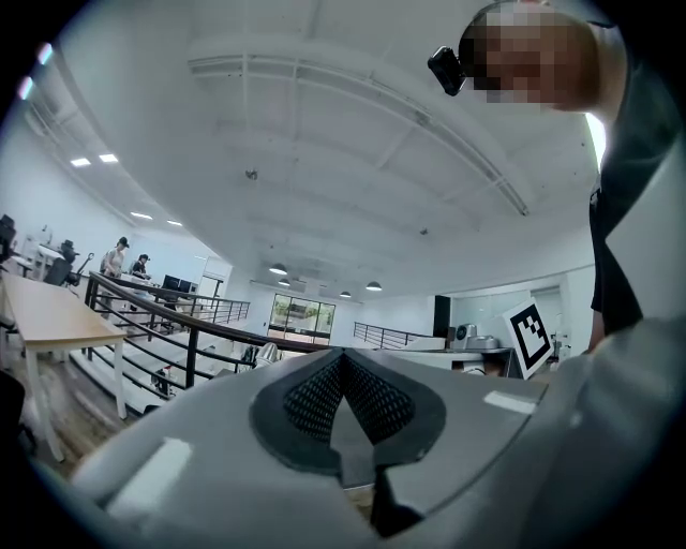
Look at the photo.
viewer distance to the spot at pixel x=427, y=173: 2.29 meters
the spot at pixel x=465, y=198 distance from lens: 2.53 meters
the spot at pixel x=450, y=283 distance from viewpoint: 3.87 meters
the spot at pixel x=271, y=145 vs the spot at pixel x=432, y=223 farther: The spot at pixel x=432, y=223
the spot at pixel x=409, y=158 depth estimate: 2.11 meters
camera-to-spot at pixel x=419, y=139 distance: 1.76 meters
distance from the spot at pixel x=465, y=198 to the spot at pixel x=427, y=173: 1.02 meters
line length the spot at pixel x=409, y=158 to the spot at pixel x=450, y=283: 3.29 meters
